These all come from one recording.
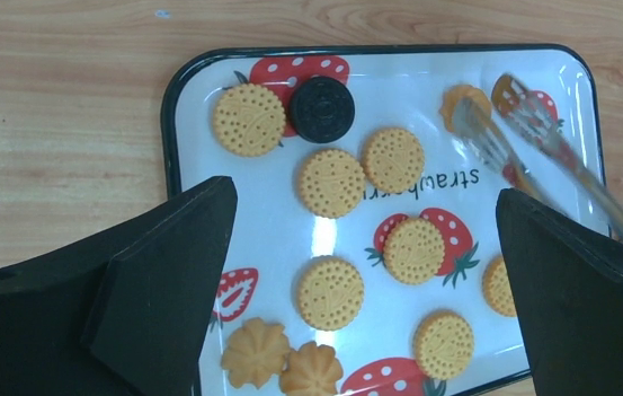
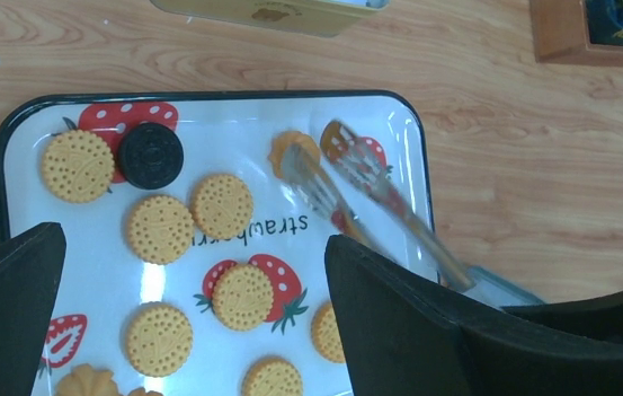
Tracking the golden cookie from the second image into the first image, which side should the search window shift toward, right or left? Right
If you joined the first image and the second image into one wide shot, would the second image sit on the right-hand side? Yes
